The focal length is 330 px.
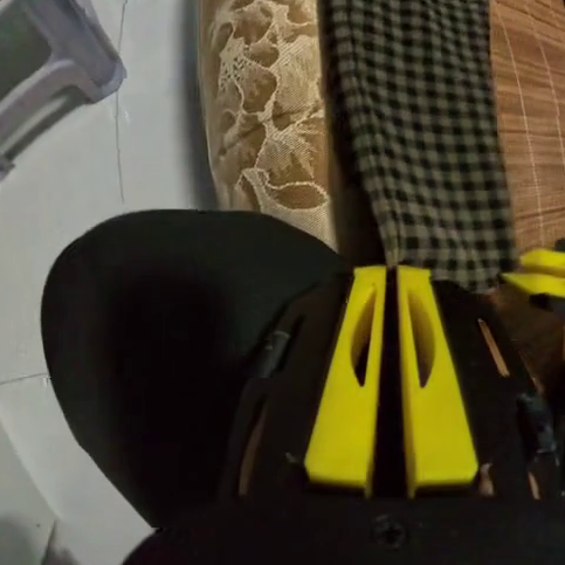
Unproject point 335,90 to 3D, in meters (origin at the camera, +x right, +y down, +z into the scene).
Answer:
(0.035, -0.161, 0.250)

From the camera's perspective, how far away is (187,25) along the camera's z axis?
810 mm

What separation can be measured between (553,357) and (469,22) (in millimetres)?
448

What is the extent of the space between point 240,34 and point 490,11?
0.996 ft

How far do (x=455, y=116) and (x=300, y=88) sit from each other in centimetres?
14.4

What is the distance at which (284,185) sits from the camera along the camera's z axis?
27.1cm

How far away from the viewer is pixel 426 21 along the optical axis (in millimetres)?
236

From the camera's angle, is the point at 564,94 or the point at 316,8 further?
the point at 564,94

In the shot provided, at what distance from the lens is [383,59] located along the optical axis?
0.794 feet

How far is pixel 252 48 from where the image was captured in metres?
0.261

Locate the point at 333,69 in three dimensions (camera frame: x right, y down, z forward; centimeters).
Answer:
(3.3, -18.1, 24.6)

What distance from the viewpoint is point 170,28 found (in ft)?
2.633

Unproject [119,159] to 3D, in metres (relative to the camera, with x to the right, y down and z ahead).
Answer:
(-0.454, -0.313, 0.828)

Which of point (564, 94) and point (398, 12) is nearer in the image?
point (398, 12)

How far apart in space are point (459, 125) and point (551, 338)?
12.37 inches

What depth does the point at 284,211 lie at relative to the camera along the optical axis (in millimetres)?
274

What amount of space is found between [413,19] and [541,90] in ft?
0.714

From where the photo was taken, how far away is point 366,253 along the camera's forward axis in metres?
0.269

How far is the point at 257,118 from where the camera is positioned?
0.272 m

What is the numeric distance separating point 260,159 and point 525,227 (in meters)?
0.298
